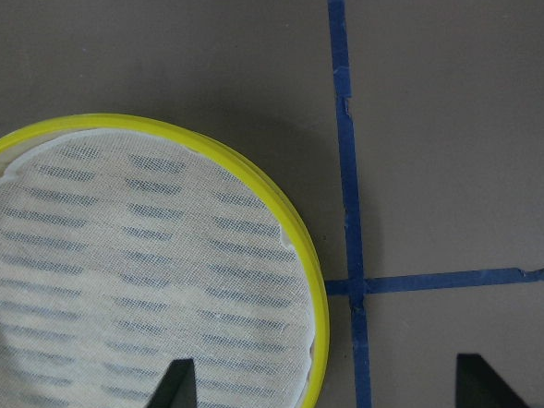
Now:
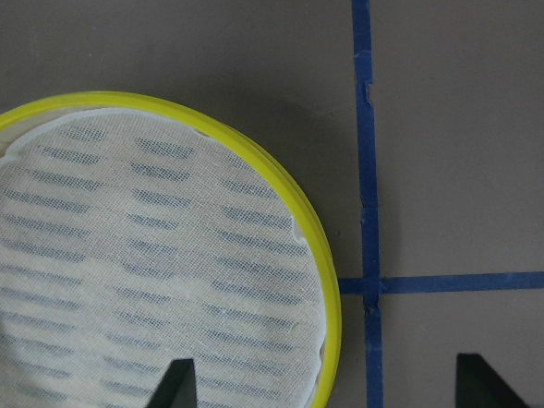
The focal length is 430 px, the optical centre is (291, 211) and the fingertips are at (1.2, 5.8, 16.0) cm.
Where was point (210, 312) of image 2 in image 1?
[205, 317]
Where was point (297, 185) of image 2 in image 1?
[284, 194]
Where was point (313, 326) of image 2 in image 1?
[302, 326]
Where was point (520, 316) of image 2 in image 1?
[495, 310]
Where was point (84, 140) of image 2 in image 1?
[79, 158]
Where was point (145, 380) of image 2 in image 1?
[144, 384]
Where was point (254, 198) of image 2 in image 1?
[243, 209]
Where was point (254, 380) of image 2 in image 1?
[249, 380]
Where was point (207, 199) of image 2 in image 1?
[199, 211]
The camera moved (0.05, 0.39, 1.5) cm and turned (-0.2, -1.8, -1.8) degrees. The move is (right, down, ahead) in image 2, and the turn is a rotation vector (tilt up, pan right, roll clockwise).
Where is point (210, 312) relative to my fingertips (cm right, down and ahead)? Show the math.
Same point in image 1: (205, 317)
Lens distortion: small
With the camera's turn undone = (205, 317) rotated by (0.2, 1.8, 1.8) degrees = (216, 312)
Disparity in x = 216 − 210 = 6 px, too small to triangulate
Depth ≈ 23.8 cm
Right of the camera = (x − centre x) × depth ÷ focal length = (210 − 291) × 23.8 ÷ 430 = -4.5 cm
Down from the camera = (y − centre y) × depth ÷ focal length = (312 − 211) × 23.8 ÷ 430 = 5.6 cm
From the fingertips = (right, down, depth) − fingertips = (-4.5, 5.6, 23.8) − (1.2, 5.8, 16.0) = (-5.7, -0.2, 7.8) cm
If I closed now, would that point be between the fingertips? no
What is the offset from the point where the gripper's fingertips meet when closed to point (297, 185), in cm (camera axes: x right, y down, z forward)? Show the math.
Same point in image 1: (284, 194)
Lens distortion: small
With the camera's turn undone = (284, 194) rotated by (0.2, 1.8, 1.8) degrees = (298, 192)
Disparity in y = 192 − 185 = 7 px, too small to triangulate
Depth ≈ 23.2 cm
Right of the camera = (x − centre x) × depth ÷ focal length = (297 − 291) × 23.2 ÷ 430 = 0.3 cm
Down from the camera = (y − centre y) × depth ÷ focal length = (185 − 211) × 23.2 ÷ 430 = -1.4 cm
From the fingertips = (right, down, depth) − fingertips = (0.3, -1.4, 23.2) − (1.2, 5.8, 16.0) = (-0.9, -7.2, 7.2) cm
If I closed now, would that point be between the fingertips? no
